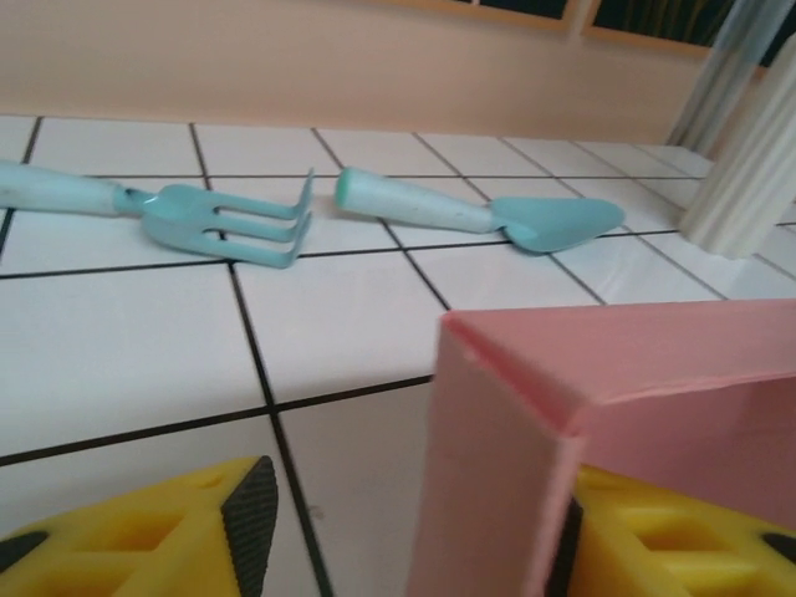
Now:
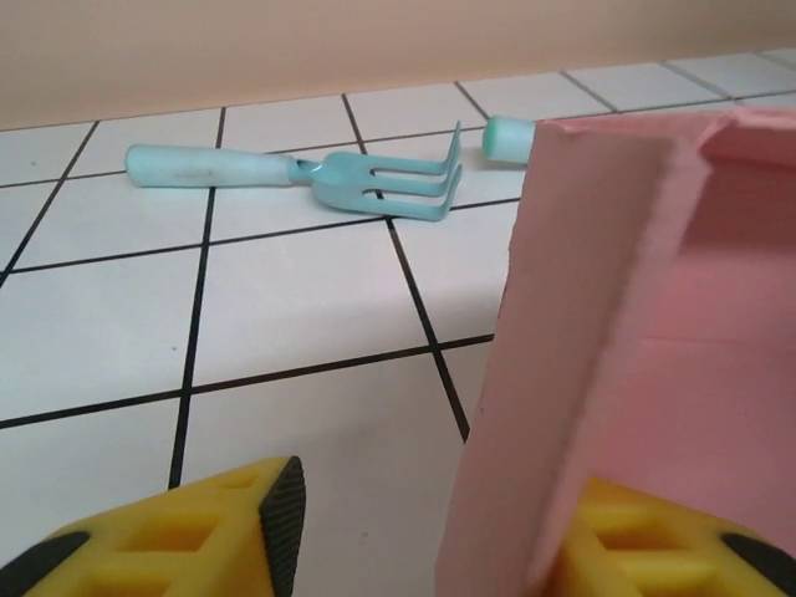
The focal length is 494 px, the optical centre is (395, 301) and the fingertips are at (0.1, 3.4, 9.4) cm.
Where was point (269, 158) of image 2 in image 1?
[91, 183]
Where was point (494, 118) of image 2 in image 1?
[348, 168]
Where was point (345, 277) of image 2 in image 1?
[173, 327]
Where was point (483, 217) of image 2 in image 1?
[333, 267]
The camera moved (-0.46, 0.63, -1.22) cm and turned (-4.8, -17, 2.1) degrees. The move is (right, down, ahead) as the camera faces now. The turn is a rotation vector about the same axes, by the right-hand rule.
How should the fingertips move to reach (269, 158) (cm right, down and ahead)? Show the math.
Match in image 1: (91, 183)
Lens distortion: small, but the parallax is too slight for a reliable depth
Estimated depth ≈ 29.2 cm
Right of the camera = (x − centre x) × depth / focal length = (269 − 395) × 29.2 / 494 = -7.4 cm
Down from the camera = (y − centre y) × depth / focal length = (158 − 301) × 29.2 / 494 = -8.5 cm
Offset = (right, down, depth) − fingertips = (-7.4, -8.5, 29.2) − (0.1, 3.4, 9.4) = (-7.5, -11.9, 19.8) cm
Is that point where the fingertips would close? no
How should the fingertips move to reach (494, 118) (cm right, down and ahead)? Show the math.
Match in image 1: (348, 168)
Lens distortion: small
Corrected for the turn = (348, 168) rotated by (4.8, 17, -2.1) degrees = (491, 119)
Shift in x = 491 − 494 = -3 px, too small to triangulate
Estimated depth ≈ 28.7 cm
Right of the camera = (x − centre x) × depth / focal length = (494 − 395) × 28.7 / 494 = 5.8 cm
Down from the camera = (y − centre y) × depth / focal length = (118 − 301) × 28.7 / 494 = -10.6 cm
Offset = (right, down, depth) − fingertips = (5.8, -10.6, 28.7) − (0.1, 3.4, 9.4) = (5.7, -14.0, 19.3) cm
Is that point where the fingertips would close? no
